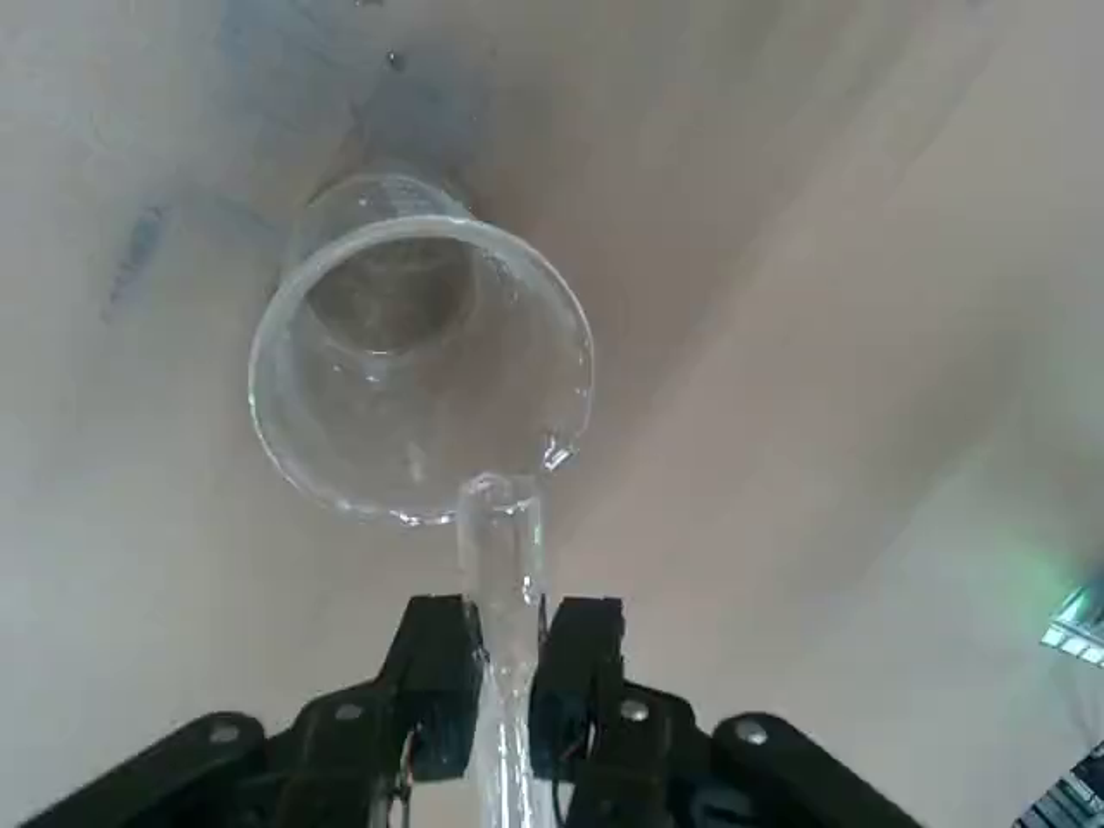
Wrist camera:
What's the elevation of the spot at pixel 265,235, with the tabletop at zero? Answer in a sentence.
It's 0 mm up.

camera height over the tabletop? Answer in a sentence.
The camera is at 235 mm.

